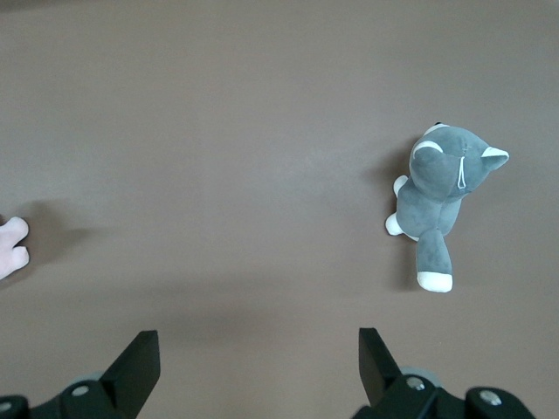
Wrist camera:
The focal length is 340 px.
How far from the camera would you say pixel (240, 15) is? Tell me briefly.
63.7 cm from the camera.
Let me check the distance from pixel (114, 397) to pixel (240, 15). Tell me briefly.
Close to 68.2 cm.
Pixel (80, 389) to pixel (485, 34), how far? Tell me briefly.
That's roughly 80.3 cm.
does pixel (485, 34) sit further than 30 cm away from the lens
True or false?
true
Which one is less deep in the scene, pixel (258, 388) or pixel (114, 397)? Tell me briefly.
Pixel (114, 397) is closest.
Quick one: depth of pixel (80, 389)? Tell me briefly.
I'd say 10.3 cm.
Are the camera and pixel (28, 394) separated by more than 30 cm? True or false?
true
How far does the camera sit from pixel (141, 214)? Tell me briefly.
Somewhere near 63.3 cm.
